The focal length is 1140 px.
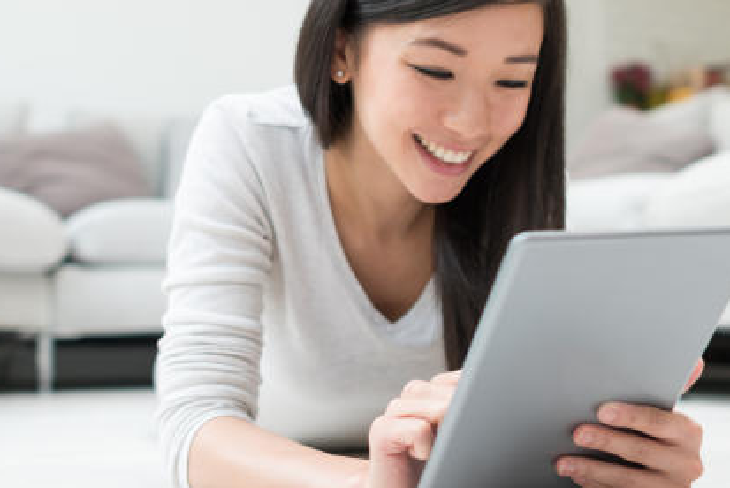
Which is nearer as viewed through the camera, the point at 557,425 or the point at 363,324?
the point at 557,425

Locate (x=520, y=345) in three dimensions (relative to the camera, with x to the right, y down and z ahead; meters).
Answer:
(0.10, 0.06, 0.73)

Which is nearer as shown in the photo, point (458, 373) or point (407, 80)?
point (458, 373)

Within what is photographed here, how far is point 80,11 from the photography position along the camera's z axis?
4.23 m

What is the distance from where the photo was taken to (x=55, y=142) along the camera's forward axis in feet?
11.7

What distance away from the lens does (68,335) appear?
10.2 ft

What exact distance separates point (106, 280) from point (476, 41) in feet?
7.52

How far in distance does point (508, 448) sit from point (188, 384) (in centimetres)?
35

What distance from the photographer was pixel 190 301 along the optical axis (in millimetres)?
1076

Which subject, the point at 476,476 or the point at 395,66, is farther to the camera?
the point at 395,66

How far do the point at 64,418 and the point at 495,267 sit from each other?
1.32 metres

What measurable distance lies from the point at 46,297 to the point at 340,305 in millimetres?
1998

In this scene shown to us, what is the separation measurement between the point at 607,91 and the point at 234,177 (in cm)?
447

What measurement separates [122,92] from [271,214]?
10.7 ft

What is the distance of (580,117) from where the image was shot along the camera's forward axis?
209 inches

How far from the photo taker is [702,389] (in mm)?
2950

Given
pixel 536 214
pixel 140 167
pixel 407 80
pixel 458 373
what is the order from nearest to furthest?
pixel 458 373
pixel 407 80
pixel 536 214
pixel 140 167

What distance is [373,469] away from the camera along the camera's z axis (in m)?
0.87

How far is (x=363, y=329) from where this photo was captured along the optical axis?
1249 millimetres

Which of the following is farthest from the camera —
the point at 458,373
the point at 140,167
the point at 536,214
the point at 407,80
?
the point at 140,167

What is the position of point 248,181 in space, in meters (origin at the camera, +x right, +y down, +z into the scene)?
(-0.11, -0.06, 1.13)

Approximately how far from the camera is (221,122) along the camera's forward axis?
1.14 m

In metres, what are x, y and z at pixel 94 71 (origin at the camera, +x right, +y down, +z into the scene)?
(-1.00, -0.64, 4.25)
